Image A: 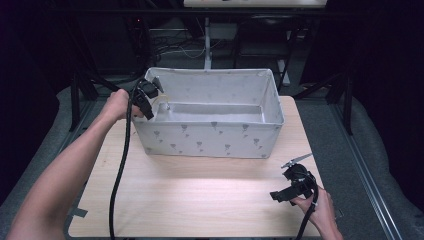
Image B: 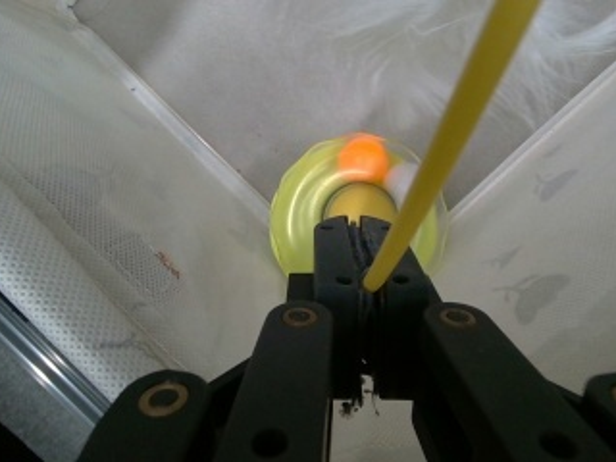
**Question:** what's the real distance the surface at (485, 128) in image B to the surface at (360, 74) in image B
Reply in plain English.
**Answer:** That's roughly 8.0 cm.

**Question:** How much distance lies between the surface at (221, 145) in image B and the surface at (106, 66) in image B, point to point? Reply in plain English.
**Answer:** Looks like 8.6 cm.

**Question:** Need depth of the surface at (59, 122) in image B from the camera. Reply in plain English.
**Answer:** Maybe 15.4 cm.

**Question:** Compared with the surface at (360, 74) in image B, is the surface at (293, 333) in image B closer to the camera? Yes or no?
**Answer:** Yes.

